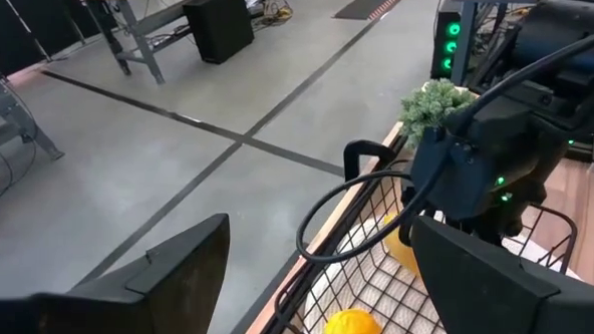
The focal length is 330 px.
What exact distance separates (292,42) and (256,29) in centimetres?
75.1

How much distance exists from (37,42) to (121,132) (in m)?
2.641

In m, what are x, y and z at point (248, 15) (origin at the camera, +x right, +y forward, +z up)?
(-0.533, 3.581, 1.658)

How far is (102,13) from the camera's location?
336.0 centimetres

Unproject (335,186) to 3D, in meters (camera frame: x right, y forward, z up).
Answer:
(0.224, 1.885, -0.111)

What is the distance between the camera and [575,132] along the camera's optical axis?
210mm

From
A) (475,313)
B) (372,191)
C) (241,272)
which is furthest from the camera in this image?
(241,272)

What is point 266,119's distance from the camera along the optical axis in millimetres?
2517

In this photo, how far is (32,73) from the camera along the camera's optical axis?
13.853 feet

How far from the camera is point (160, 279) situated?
0.206 feet

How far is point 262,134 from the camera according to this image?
2.374 meters

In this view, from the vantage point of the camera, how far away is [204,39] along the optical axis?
3353 mm

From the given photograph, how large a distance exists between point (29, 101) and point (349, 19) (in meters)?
3.664

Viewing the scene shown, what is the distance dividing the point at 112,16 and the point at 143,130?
1595 millimetres

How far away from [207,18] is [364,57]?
156.6 centimetres

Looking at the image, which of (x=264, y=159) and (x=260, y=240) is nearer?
(x=260, y=240)

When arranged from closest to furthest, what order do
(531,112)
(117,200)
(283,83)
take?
(531,112), (117,200), (283,83)

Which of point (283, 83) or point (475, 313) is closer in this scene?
point (475, 313)

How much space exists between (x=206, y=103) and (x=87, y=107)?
129.4cm

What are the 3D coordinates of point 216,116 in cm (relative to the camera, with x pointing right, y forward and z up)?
(-66.1, 267.3, 41.0)

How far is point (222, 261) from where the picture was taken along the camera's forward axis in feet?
0.317

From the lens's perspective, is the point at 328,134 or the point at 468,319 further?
the point at 328,134

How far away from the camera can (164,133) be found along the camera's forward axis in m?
2.595
